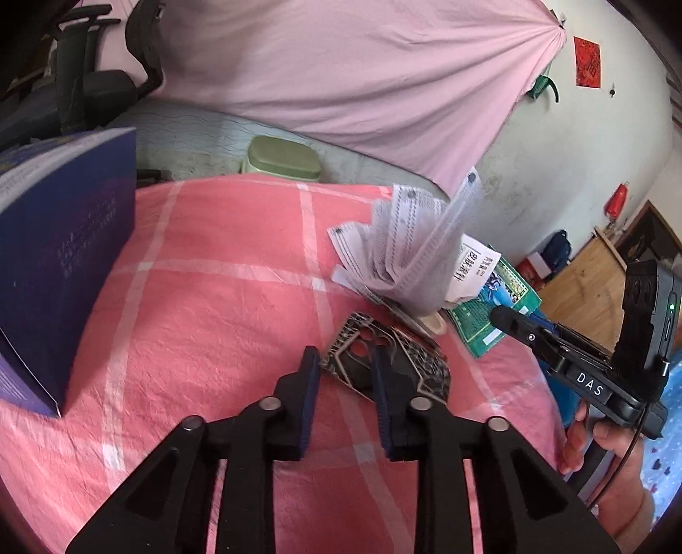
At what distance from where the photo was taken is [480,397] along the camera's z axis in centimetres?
14.3

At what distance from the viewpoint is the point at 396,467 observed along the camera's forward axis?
96 millimetres

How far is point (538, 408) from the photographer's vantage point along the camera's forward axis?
6.14 inches

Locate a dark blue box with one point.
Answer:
(64,256)

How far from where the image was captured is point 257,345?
0.111 metres

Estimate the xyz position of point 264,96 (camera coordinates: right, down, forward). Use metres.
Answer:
(-0.250, -0.617, 0.651)

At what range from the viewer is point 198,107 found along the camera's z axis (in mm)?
624

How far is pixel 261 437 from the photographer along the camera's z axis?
0.061 m

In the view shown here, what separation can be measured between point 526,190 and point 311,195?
5.284 ft

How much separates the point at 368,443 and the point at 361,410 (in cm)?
1.6

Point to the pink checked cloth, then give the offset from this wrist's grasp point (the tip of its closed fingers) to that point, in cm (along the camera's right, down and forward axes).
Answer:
(204,298), offset (-6.5, -2.9, -1.8)

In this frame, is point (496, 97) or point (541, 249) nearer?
point (496, 97)

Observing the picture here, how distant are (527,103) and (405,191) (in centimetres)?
132.7

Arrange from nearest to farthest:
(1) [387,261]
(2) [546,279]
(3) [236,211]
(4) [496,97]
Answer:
(1) [387,261] → (3) [236,211] → (4) [496,97] → (2) [546,279]

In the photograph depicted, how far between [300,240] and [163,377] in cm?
12.1

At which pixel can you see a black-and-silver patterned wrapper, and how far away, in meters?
[409, 367], 0.134 meters

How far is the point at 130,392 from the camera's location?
0.069 m

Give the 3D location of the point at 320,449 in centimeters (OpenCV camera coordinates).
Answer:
(-0.9, 6.6, 9.1)

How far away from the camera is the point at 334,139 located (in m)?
0.847

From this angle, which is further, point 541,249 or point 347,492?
point 541,249
